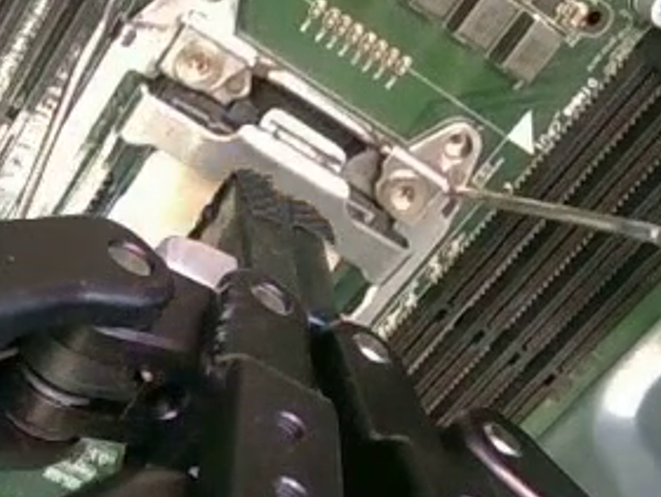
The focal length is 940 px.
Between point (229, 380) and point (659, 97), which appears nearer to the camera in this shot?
point (229, 380)

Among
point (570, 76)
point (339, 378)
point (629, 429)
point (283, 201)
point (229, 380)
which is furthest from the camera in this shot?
point (629, 429)

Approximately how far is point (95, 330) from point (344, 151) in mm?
95

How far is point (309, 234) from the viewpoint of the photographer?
15.5 cm

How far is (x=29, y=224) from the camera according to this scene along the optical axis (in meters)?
0.11

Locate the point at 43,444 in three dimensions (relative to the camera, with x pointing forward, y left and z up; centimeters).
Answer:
(10.4, 3.3, -2.3)

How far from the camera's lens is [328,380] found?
120 mm

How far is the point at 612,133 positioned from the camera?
0.19 metres

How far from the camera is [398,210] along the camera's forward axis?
184mm

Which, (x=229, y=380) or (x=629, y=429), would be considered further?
(x=629, y=429)

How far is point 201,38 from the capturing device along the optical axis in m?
0.17

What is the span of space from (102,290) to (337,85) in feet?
0.29

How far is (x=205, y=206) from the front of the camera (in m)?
0.18

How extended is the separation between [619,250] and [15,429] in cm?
13.4

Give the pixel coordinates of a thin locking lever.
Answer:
(626, 222)

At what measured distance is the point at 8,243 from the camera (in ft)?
0.32

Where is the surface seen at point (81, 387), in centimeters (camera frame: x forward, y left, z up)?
(10.5, 2.9, -1.6)

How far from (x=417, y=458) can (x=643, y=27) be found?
0.11 m
